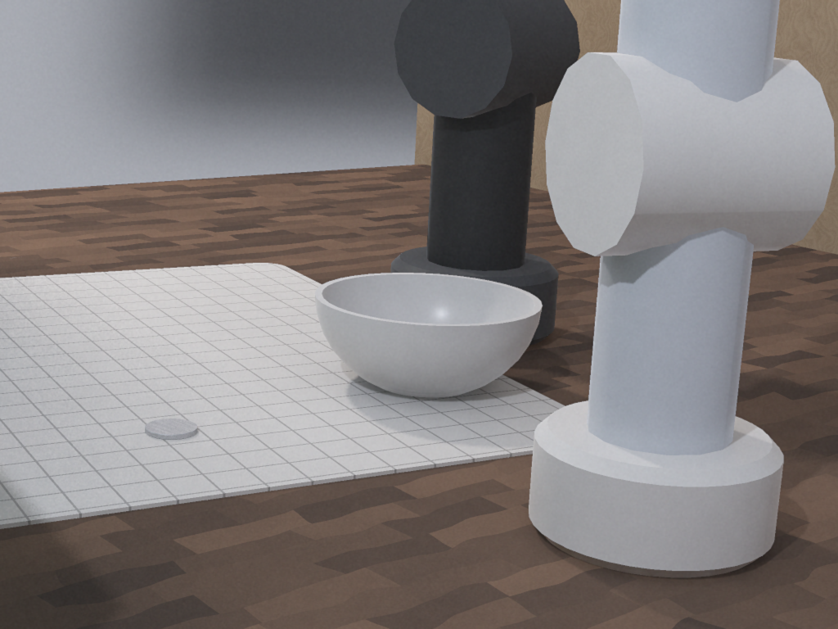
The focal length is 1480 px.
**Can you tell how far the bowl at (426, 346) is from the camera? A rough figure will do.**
585 millimetres.

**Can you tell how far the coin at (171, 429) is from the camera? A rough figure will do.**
553 millimetres.

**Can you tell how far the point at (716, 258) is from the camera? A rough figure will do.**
443 millimetres.

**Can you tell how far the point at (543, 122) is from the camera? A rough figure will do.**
1182 millimetres.

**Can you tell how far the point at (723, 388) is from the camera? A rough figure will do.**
458 millimetres.

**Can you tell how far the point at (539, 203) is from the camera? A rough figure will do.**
1126 millimetres.

